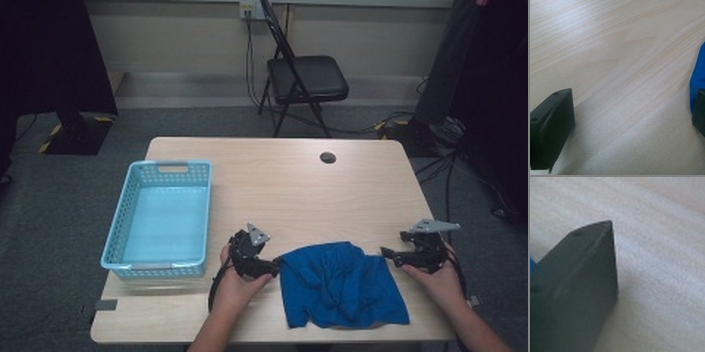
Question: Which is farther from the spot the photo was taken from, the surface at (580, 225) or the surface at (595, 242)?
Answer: the surface at (580, 225)

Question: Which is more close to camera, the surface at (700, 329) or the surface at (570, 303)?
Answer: the surface at (570, 303)

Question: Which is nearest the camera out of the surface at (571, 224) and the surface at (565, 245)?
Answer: the surface at (565, 245)

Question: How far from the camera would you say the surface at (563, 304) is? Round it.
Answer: about 7 centimetres

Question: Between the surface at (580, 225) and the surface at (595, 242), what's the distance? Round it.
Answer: about 4 centimetres

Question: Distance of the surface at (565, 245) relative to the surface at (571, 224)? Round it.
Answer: about 4 centimetres

